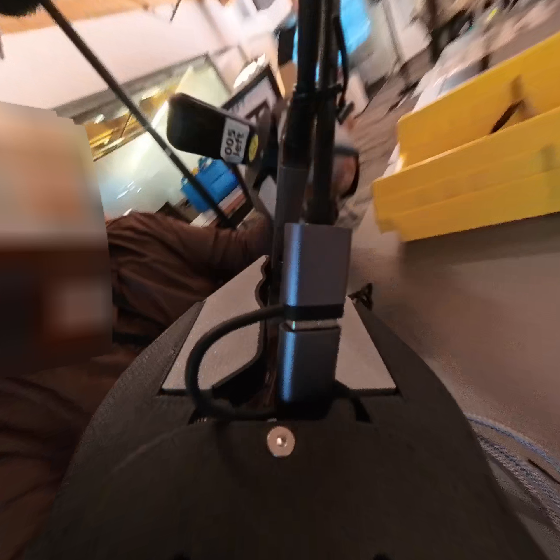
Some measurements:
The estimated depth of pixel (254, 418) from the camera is 0.065 m.
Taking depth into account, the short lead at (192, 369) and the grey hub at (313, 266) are 0.044 m apart.
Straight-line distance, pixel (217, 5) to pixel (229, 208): 5.192 m.
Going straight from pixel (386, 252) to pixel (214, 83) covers 5.305 m.
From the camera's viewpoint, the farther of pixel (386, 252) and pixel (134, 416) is pixel (386, 252).
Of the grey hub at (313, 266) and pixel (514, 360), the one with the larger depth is pixel (514, 360).
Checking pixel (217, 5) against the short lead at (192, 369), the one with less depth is the short lead at (192, 369).
